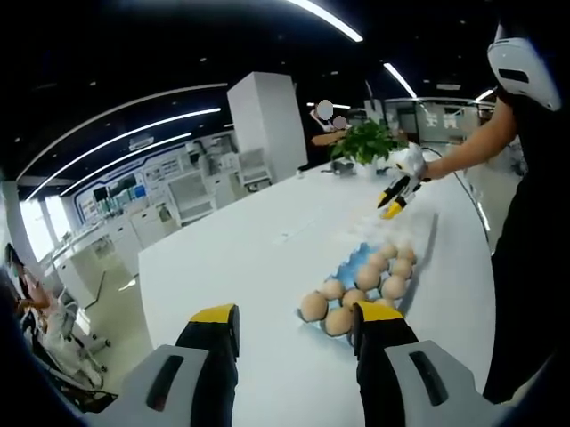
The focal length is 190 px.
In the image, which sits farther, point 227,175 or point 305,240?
point 227,175

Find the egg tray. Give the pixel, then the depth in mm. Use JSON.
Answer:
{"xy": [356, 258], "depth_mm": 382}

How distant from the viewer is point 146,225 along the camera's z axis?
187.8cm

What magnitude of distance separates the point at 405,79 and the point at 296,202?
572.6 centimetres

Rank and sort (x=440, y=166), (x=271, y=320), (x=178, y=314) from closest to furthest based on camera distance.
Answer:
(x=271, y=320)
(x=178, y=314)
(x=440, y=166)

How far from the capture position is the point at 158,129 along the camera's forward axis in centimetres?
438.6

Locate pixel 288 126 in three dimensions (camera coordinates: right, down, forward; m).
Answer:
(-0.056, -1.752, 3.366)

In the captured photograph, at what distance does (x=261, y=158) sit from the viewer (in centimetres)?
304.7

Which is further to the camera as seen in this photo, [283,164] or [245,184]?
[283,164]

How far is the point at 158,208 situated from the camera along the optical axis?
80.61 inches

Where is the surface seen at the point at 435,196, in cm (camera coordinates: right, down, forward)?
(58.3, -8.6, 60.0)

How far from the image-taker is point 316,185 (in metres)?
1.050

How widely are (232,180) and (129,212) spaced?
1.646 m

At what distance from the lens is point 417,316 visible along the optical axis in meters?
0.231

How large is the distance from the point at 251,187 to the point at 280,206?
223.5 cm

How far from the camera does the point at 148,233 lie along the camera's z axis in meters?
1.902

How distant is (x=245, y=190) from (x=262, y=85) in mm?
2043

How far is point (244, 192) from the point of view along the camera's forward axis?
290.9 cm
